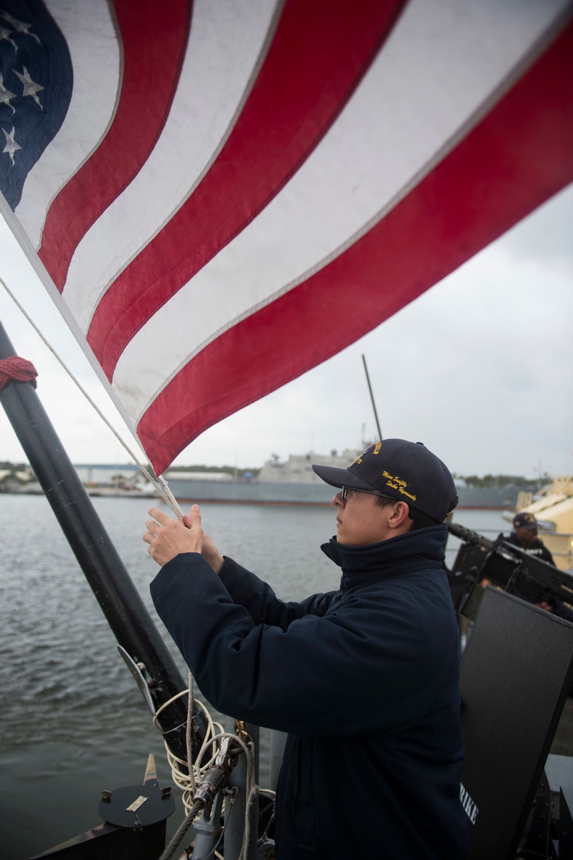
Input: In terms of depth, which comes first from the camera: the navy blue ball cap near [400, 476] or the sailor near [541, 552]?
Output: The navy blue ball cap.
Input: From where this photo was taken, how far away is the sunglasses?
Output: 117 centimetres.
Input: What is the longest dimension of the navy blue ball cap near [400, 476]?
Output: 28 centimetres.
